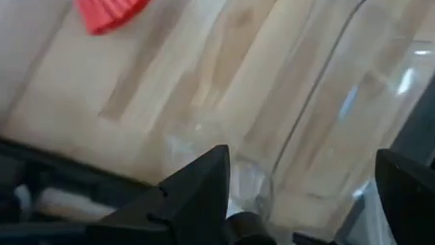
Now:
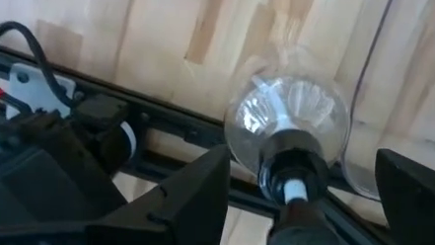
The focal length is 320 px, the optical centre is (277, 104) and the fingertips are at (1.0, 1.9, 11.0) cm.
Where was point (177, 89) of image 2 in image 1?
[84, 145]
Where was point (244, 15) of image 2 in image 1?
[169, 80]
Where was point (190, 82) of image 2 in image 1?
[102, 139]
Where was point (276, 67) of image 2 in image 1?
[194, 129]
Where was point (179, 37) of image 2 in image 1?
[95, 93]
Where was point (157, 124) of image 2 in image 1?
[58, 184]
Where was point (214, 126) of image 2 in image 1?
[128, 185]
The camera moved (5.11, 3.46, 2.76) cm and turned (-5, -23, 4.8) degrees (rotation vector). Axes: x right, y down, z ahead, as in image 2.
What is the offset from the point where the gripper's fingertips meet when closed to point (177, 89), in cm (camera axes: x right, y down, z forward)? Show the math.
Match in image 1: (84, 145)
Lens distortion: small
Without the rotation = (84, 145) rotated by (5, 23, -4.8) degrees = (235, 122)
Parallax in x = 235 − 177 = 58 px
Pixels from centre = 235 − 277 = -42 px
Depth = (focal length × move right − pixels from centre × move ahead) ÷ parallax = (320 × 5.11 − (-42) × 2.76) ÷ 58 = (1635.2 − (-115.92)) ÷ 58 = 1751.12 ÷ 58 = 30.2 cm
Right of the camera ≈ -9.6 cm
Down from the camera ≈ -1.5 cm
Offset = (right, down, depth) − fingertips = (-9.6, -1.5, 30.2) − (1.0, 1.9, 11.0) = (-10.6, -3.4, 19.2) cm
Is that point where the fingertips would close? no
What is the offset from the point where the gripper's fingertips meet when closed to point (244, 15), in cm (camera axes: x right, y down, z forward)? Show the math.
Match in image 1: (169, 80)
Lens distortion: small
Without the rotation = (169, 80) rotated by (5, 23, -4.8) degrees = (298, 57)
Parallax in x = 298 − 244 = 54 px
Pixels from centre = 298 − 277 = 21 px
Depth = (focal length × move right − pixels from centre × move ahead) ÷ parallax = (320 × 5.11 − 21 × 2.76) ÷ 54 = (1635.2 − 57.96) ÷ 54 = 1577.24 ÷ 54 = 29.2 cm
Right of the camera = (x − centre x) × depth ÷ focal length = (244 − 277) × 29.2 ÷ 320 = -3.0 cm
Down from the camera = (y − centre y) × depth ÷ focal length = (15 − 104) × 29.2 ÷ 320 = -8.1 cm
Offset = (right, down, depth) − fingertips = (-3.0, -8.1, 29.2) − (1.0, 1.9, 11.0) = (-4.0, -10.0, 18.2) cm
Is that point where the fingertips would close? no
